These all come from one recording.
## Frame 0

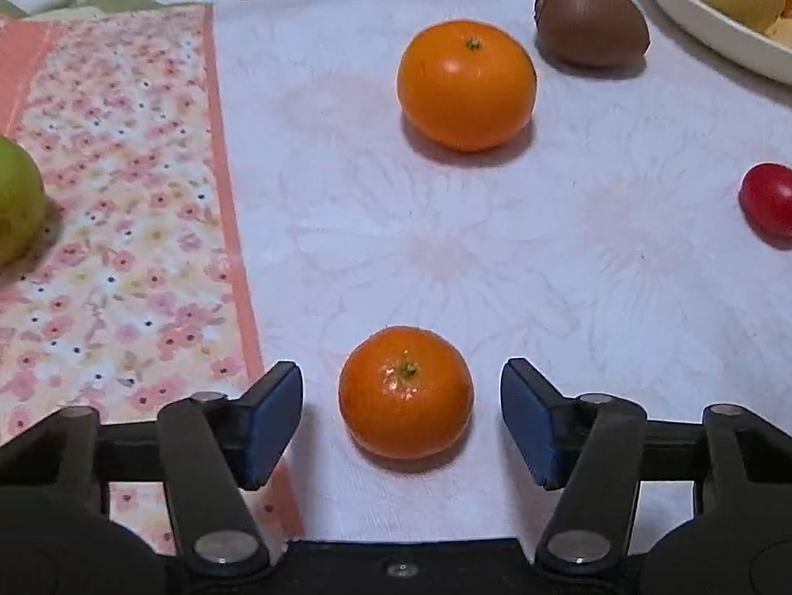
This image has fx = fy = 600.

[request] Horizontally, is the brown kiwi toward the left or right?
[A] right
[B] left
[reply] A
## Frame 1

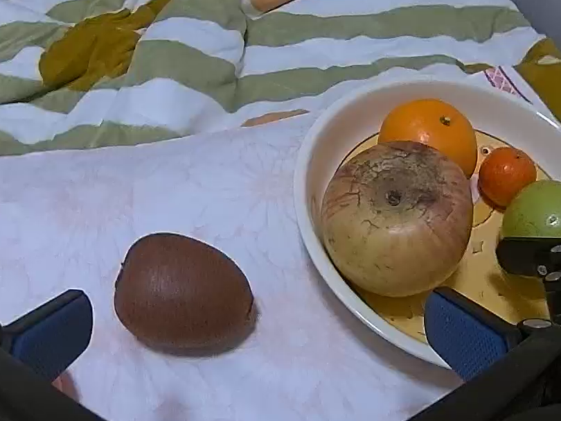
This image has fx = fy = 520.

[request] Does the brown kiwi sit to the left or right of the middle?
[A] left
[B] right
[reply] A
